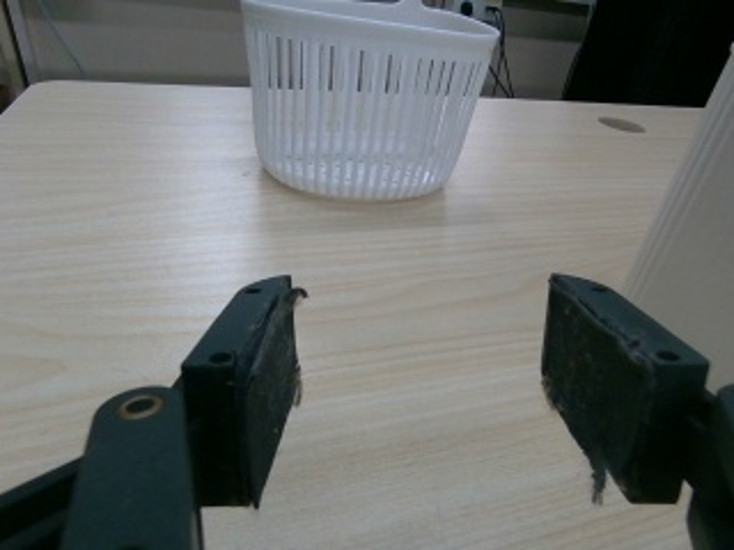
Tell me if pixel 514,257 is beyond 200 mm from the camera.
yes

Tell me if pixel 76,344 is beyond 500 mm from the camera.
no

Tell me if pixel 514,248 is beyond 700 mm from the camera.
no

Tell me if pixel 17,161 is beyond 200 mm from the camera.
yes

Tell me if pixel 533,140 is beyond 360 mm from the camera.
yes

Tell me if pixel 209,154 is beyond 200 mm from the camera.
yes

